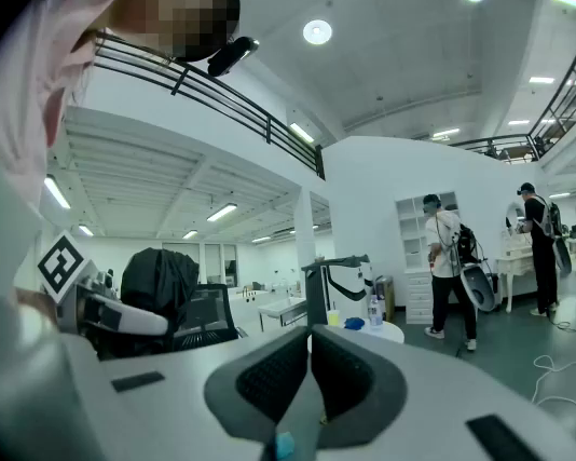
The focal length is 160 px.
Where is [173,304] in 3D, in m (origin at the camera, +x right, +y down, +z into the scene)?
(-0.141, 0.086, 0.166)

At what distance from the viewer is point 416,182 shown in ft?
7.349

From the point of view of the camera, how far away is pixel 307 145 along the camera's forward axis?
3.499m

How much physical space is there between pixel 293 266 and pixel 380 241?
4032 mm

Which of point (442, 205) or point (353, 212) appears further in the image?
point (353, 212)

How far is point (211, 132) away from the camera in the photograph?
1.631 m

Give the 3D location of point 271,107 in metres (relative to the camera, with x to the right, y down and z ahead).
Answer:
(-0.385, -2.496, 2.952)

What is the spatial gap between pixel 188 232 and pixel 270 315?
4135mm

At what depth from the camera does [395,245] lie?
93.94 inches

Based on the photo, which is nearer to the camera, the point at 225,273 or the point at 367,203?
the point at 367,203

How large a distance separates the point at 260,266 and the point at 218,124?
538.2cm

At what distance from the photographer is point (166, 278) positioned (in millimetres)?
174

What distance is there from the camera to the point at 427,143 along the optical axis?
84.44 inches

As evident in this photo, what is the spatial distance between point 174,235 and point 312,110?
18.673 feet

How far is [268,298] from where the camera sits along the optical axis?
4.582m

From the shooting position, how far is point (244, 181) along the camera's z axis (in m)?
2.906
